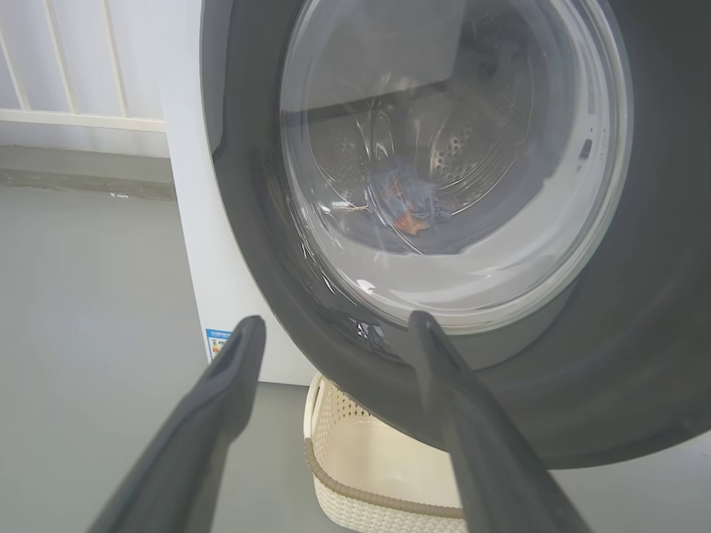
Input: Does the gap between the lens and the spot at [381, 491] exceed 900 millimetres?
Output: No.
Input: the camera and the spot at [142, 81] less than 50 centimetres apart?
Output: No.
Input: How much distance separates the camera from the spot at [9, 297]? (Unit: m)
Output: 0.789
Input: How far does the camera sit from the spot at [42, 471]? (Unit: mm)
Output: 476
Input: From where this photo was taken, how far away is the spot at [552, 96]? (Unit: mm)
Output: 410
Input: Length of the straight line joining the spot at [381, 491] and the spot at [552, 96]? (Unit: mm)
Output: 567
